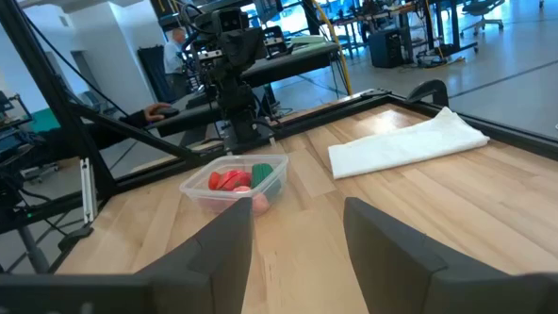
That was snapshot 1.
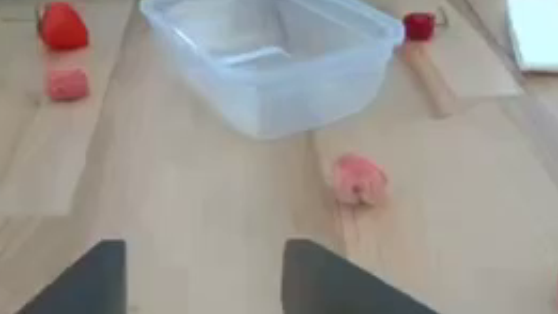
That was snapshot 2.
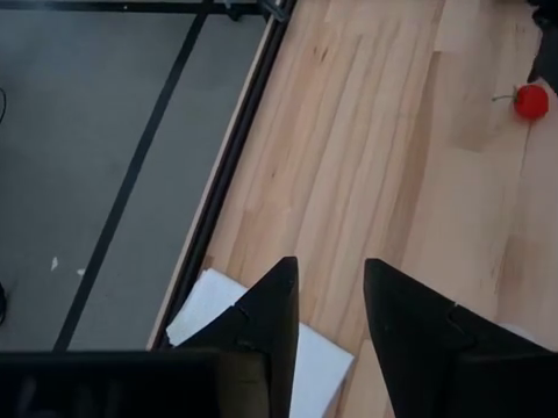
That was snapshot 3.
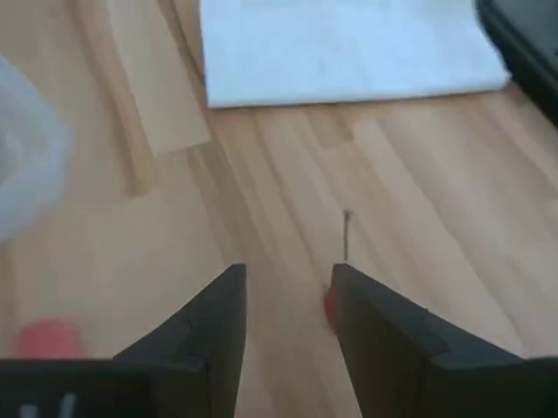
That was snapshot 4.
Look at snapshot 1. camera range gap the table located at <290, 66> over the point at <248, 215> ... 0.93 meters
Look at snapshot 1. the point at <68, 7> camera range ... 4.53 meters
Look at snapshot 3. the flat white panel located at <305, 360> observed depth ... 0.46 meters
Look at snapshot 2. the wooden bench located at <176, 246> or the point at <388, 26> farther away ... The point at <388, 26>
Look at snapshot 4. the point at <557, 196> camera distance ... 0.27 meters
